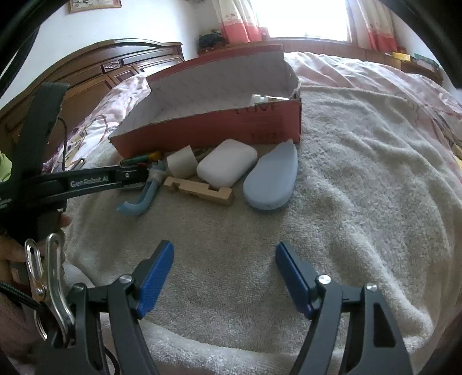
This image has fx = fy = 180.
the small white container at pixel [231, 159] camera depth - 6.3 in
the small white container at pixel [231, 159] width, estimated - 2.1 in
